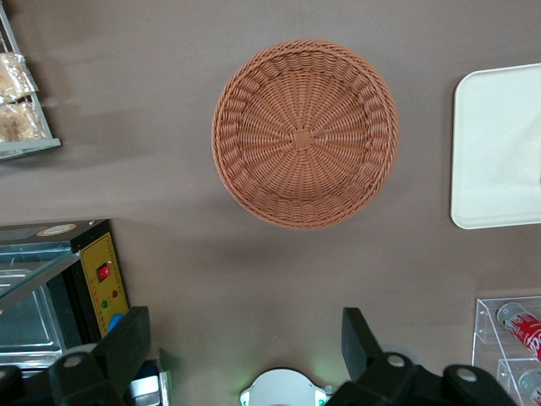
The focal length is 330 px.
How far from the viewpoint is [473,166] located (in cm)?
56.0

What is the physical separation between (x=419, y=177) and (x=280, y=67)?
303mm

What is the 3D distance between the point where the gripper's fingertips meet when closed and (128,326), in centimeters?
5.7

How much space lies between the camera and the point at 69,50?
0.552m

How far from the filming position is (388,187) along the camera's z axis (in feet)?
1.905

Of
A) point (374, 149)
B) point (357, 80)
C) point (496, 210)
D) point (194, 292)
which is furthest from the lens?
point (194, 292)

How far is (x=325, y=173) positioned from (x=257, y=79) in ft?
0.629

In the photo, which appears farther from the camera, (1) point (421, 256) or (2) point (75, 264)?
(1) point (421, 256)

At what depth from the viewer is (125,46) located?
54.5 centimetres

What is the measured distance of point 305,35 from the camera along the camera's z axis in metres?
0.522

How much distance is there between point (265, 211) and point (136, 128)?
27.3 centimetres

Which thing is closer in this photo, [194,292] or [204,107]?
[204,107]

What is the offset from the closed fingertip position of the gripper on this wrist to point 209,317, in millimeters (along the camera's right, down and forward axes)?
(-120, 176, 514)

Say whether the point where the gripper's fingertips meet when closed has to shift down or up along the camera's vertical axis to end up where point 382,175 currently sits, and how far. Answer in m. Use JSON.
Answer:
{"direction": "up", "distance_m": 0.103}

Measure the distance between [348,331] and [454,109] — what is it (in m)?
0.528

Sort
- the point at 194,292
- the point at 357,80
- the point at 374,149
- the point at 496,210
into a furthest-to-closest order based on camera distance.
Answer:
the point at 194,292 → the point at 496,210 → the point at 374,149 → the point at 357,80

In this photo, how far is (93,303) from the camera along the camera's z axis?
55.7 cm

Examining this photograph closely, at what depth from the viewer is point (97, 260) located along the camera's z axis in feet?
1.895

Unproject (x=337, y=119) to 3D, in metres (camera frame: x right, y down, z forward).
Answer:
(0.107, -0.145, 0.542)

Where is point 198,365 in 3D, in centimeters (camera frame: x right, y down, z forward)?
(-16.3, 34.6, 71.4)

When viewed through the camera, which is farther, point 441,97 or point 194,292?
point 194,292

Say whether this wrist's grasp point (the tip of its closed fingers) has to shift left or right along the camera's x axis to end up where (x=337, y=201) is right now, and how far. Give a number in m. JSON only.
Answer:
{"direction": "right", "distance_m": 0.124}

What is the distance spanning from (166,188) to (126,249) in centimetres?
15.5

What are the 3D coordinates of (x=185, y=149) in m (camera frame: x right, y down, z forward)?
(-0.156, -0.104, 0.585)

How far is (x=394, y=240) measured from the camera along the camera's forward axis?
60.7 cm

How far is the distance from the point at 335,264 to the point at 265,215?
0.587ft

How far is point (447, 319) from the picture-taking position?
25.38 inches
